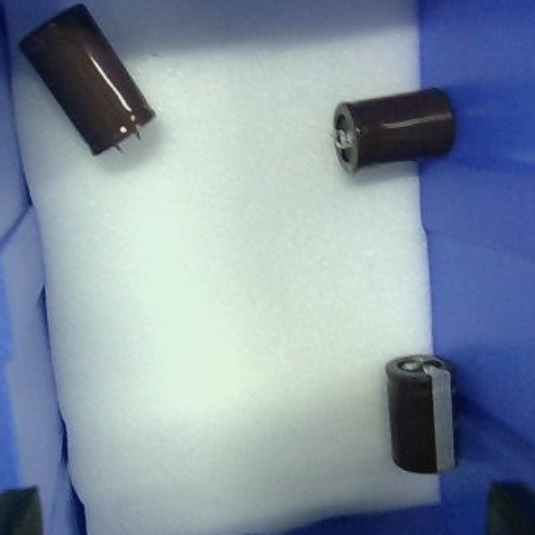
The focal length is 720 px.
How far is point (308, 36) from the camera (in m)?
0.318
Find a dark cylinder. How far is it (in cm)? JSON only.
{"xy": [69, 52], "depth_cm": 27.8}
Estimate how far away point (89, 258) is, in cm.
31.3
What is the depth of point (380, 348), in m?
0.346
